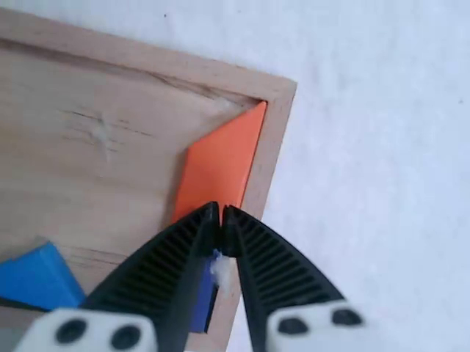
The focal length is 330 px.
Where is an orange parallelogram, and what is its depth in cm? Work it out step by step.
Location: (220, 159)
Opposite edges: (186, 154), (249, 170)
Apparent size = sqrt((249 - 186)^2 + (170 - 154)^2) = 65 px
Real size: about 2.4 cm
Depth = focal length * real size / apparent size = 330 * 2.4 / 65 = 12.2 cm
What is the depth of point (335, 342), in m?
0.069
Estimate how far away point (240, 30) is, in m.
0.122
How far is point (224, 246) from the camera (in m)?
0.117
